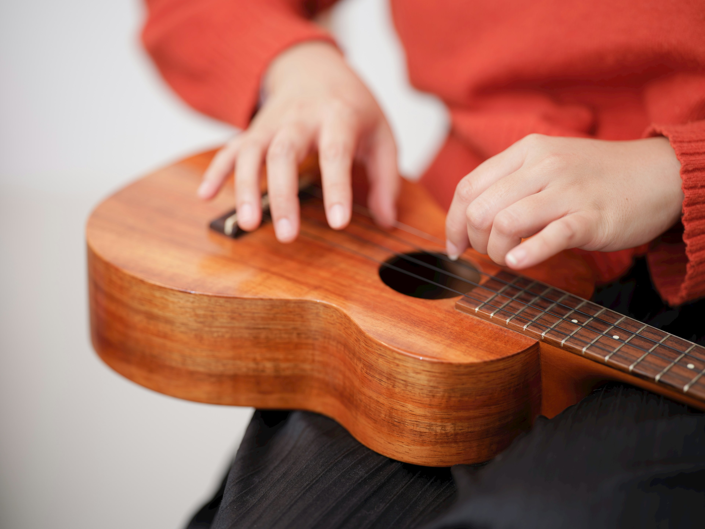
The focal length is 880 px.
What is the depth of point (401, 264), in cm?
47.2
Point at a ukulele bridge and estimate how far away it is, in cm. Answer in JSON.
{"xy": [231, 216], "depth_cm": 49.0}
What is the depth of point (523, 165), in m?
0.40
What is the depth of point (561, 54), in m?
0.47
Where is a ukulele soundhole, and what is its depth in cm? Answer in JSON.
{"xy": [428, 275], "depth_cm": 47.6}
